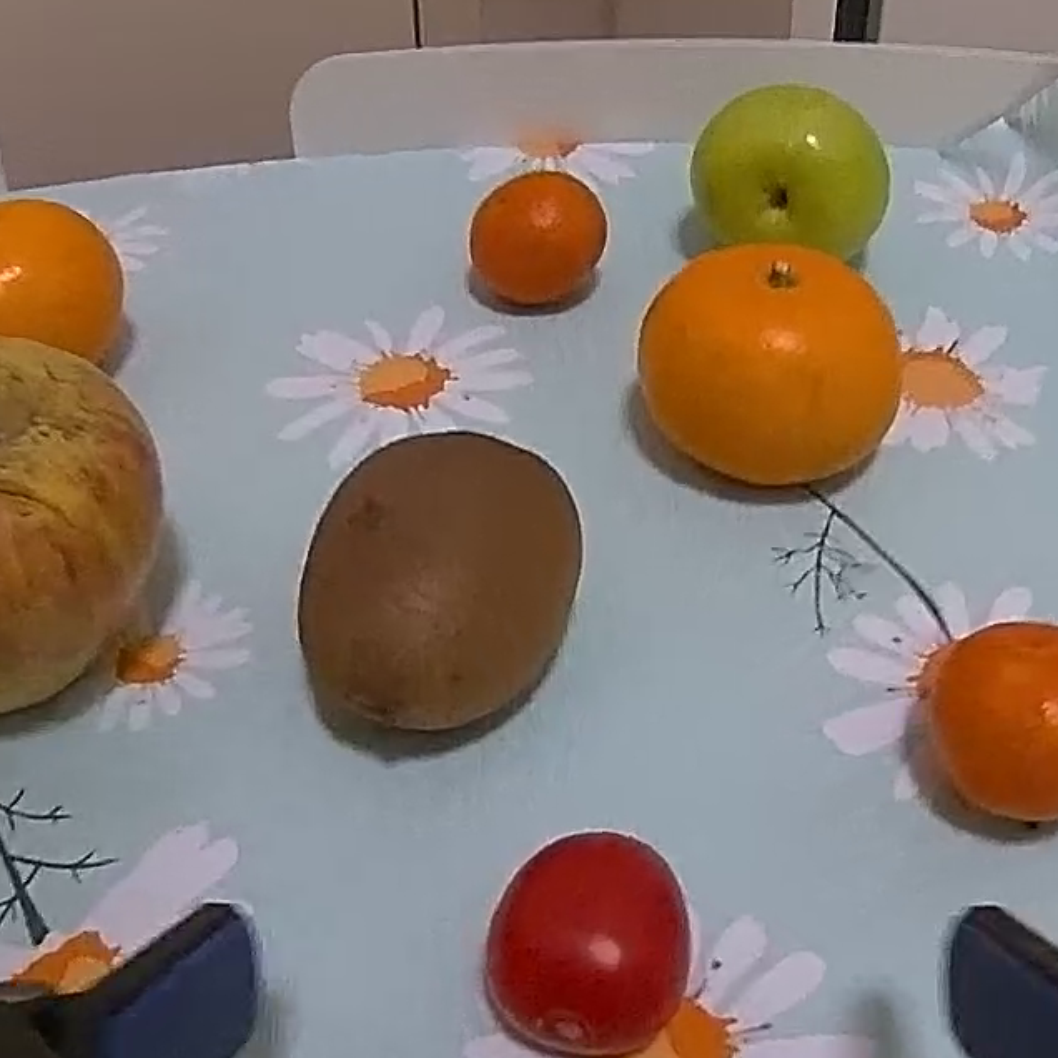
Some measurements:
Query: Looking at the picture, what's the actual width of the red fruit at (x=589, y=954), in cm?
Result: 2.9 centimetres
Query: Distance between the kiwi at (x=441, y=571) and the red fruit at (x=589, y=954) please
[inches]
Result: 2.8 inches
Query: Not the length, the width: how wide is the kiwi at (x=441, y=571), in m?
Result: 0.048 metres
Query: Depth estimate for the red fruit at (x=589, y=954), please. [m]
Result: 0.173 metres
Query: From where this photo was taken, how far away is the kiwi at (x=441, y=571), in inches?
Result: 8.3 inches
